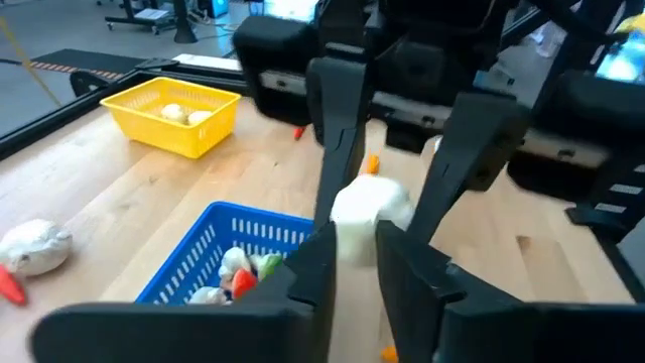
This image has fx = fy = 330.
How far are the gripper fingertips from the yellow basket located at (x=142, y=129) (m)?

0.42 meters.

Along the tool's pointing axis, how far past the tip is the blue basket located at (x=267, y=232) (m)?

0.16 meters.

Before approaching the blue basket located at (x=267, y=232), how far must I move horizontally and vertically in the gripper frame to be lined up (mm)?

Left by 62 millimeters, down by 84 millimeters.

